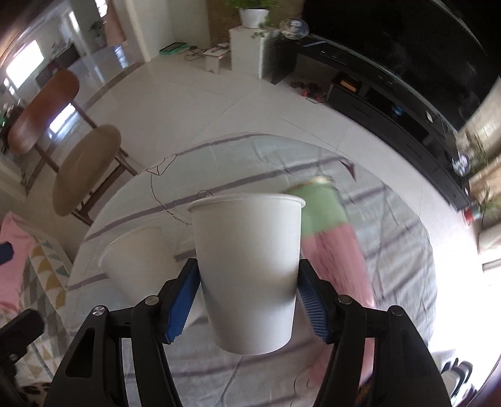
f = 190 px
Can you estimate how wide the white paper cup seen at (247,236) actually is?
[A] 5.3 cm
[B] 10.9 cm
A
